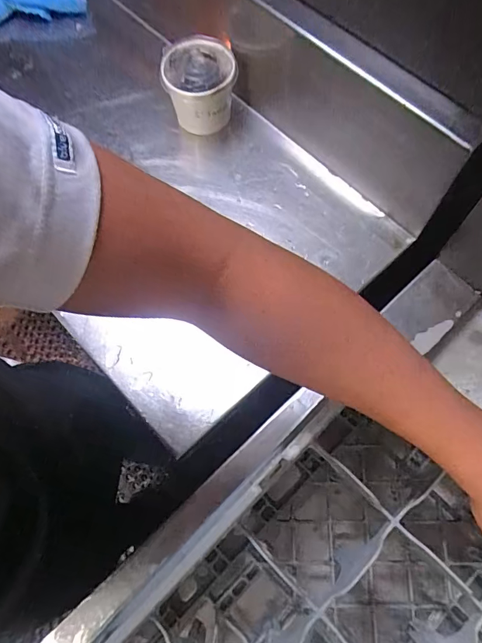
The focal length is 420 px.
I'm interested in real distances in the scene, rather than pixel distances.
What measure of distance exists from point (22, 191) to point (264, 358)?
0.166 metres

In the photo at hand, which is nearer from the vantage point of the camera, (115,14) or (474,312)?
(474,312)

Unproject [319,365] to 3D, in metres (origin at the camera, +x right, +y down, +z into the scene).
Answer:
(0.049, 0.028, 0.265)

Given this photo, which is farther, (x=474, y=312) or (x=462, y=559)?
(x=474, y=312)

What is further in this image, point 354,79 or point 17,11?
point 17,11

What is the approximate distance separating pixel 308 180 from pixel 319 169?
2.2 centimetres

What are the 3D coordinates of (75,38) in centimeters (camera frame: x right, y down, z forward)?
(-26.5, -45.3, 70.5)

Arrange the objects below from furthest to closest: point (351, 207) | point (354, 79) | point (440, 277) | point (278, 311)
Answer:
point (351, 207) → point (440, 277) → point (354, 79) → point (278, 311)

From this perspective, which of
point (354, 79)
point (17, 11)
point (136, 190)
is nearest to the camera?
point (136, 190)

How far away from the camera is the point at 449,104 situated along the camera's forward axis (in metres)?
0.441

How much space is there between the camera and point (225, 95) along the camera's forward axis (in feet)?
1.928

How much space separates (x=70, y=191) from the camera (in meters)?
0.197

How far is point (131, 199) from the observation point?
221 millimetres

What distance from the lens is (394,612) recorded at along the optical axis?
0.425 meters

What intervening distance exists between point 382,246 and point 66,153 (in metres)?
0.439

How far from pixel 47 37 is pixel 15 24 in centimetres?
5.6

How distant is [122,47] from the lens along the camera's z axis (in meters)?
0.744

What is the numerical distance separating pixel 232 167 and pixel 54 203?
0.452m

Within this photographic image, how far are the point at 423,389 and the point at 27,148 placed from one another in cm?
25.5

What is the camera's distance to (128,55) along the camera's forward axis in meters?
0.742

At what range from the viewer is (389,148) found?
0.502 meters

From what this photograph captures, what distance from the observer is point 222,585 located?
0.409 m

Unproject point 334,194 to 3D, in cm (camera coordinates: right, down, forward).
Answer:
(12.6, -17.1, 57.8)
